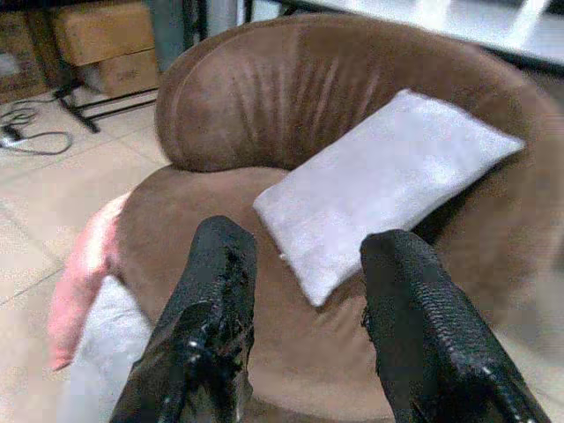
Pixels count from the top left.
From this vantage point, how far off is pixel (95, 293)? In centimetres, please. 76
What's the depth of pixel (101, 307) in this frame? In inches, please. 25
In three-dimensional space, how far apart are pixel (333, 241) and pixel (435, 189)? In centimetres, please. 18
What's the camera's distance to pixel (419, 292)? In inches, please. 3
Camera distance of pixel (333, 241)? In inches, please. 22
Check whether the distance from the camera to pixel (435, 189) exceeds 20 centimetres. Yes.
